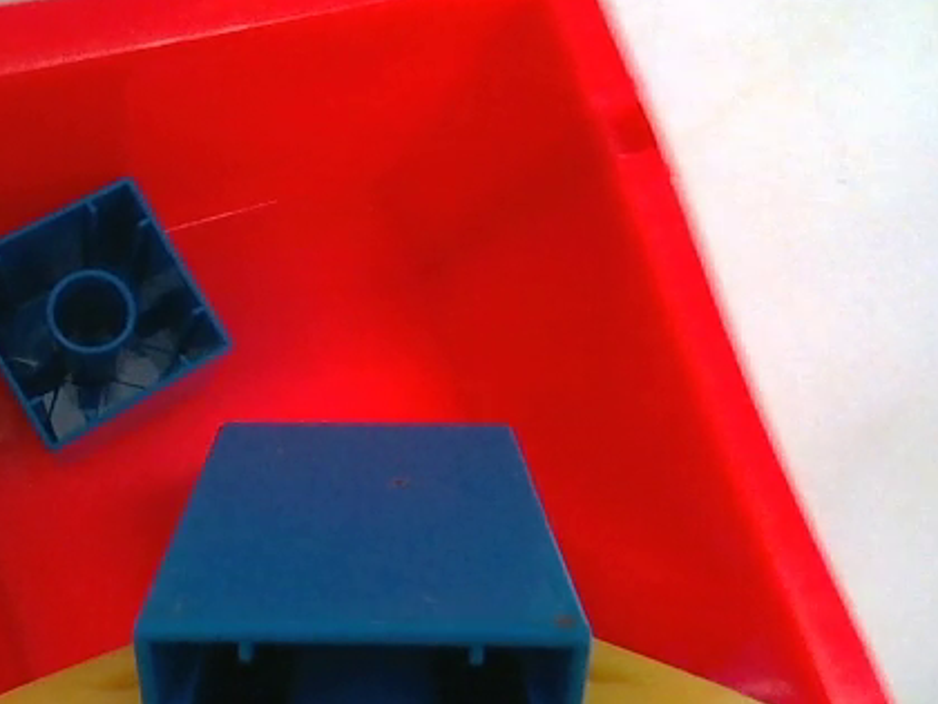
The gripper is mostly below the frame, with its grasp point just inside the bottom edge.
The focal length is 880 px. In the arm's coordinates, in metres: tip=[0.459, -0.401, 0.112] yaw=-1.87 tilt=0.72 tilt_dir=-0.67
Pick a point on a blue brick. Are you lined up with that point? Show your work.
Blue brick: pixel (365, 640)
Spot straight below the gripper: (364, 681)
Error right in the image ≈ -0.010 m
Error up in the image ≈ 0.008 m
Image right, in the arm's axes = (cos(yaw), sin(yaw)) = (cos(-1.87), sin(-1.87)) = (-0.295, -0.956)
Image up, in the arm's axes = (-sin(yaw), cos(yaw)) = (0.956, -0.295)
Move = error right · image right + error up · image up = -0.010 · (-0.295, -0.956) + 0.008 · (0.956, -0.295) = (0.011, 0.007) m
Goal = tip + move = (0.459, -0.401) + (0.011, 0.007) = (0.470, -0.394) m
Distance to move = √(0.011² + 0.007²) = 0.013 m
Lined up (within 0.02 m)? 0.013 < 0.02, so yes
